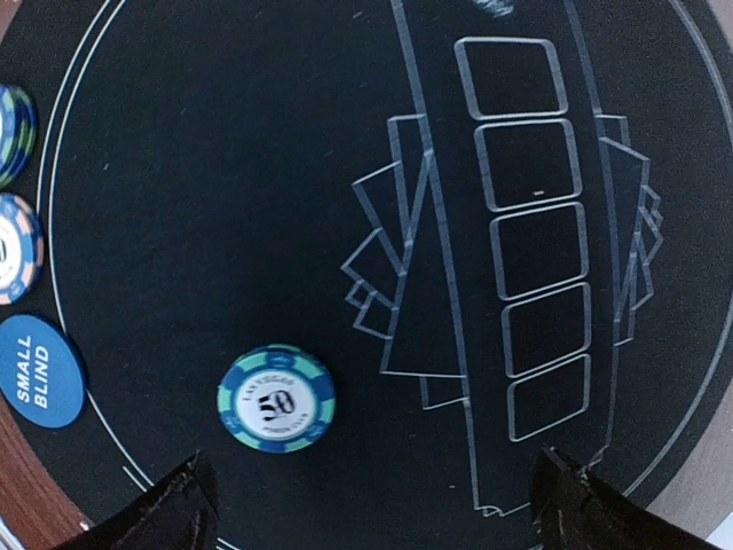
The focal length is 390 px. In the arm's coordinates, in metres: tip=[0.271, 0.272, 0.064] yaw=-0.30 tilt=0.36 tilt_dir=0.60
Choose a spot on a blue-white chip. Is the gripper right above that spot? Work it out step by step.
Blue-white chip: pixel (276, 392)
Going straight down, the gripper lands at: (347, 401)
Error right in the image ≈ -0.026 m
Error up in the image ≈ 0.011 m
Image right, in the arm's axes = (cos(yaw), sin(yaw)) = (cos(-0.30), sin(-0.30)) = (0.955, -0.296)
Image up, in the arm's axes = (-sin(yaw), cos(yaw)) = (0.296, 0.955)
Move = error right * image right + error up * image up = -0.026 * (0.955, -0.296) + 0.011 * (0.296, 0.955) = (-0.022, 0.018) m
Goal = tip + move = (0.271, 0.272) + (-0.022, 0.018) = (0.249, 0.290) m
Distance to move = sqrt((-0.022)^2 + 0.018^2) = 0.028 m
Lined up (within 0.02 m)? 0.028 >= 0.02, so no
